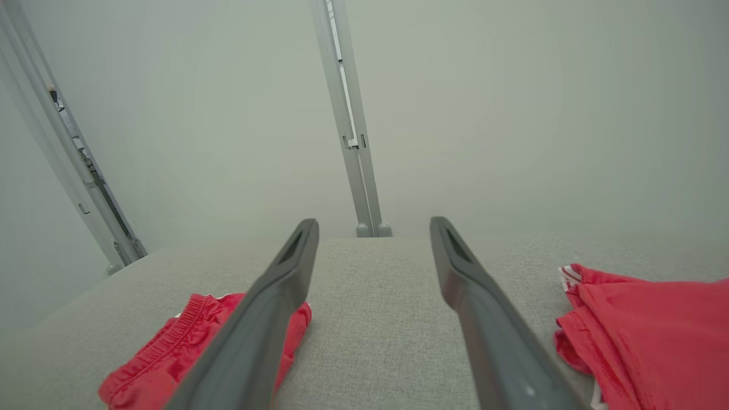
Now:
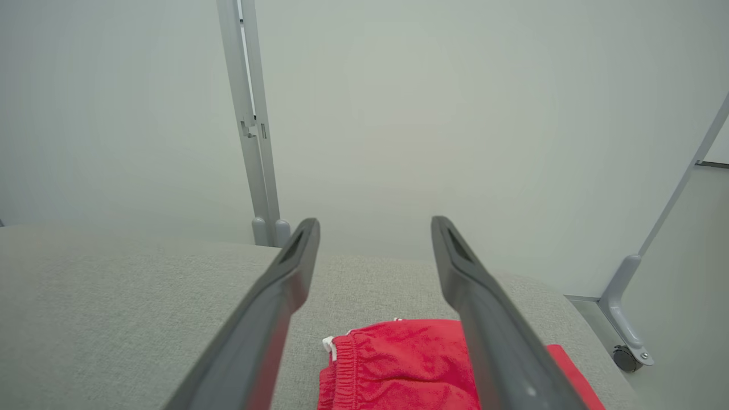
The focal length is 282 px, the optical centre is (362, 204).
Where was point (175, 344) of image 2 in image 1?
[348, 307]
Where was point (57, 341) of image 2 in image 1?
hidden
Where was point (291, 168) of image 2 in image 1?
[390, 170]
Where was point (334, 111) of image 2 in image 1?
[427, 107]
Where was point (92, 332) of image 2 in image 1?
hidden
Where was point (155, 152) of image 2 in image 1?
[271, 175]
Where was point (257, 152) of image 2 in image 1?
[358, 161]
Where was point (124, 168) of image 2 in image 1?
[246, 194]
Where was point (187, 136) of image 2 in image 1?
[297, 157]
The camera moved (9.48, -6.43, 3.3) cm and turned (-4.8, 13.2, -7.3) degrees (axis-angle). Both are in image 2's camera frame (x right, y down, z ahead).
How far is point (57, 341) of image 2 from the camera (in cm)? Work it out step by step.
Same point in image 1: hidden, so can't triangulate
Depth by eye ~ 29.1 cm
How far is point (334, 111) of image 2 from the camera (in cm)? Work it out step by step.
Same point in image 1: (427, 107)
Lens distortion: small
Without the rotation = (427, 107) rotated by (4.8, -13.2, 7.3) degrees = (375, 88)
Parallax in x = 375 - 334 = 41 px
Pixels from centre = 375 - 362 = 13 px
Depth = (focal length * move right - pixels from centre * move ahead) / parallax = (282 * 9.48 - 13 * 3.3) / 41 = (2673.36 - 42.9) / 41 = 2630.46 / 41 = 64.2 cm
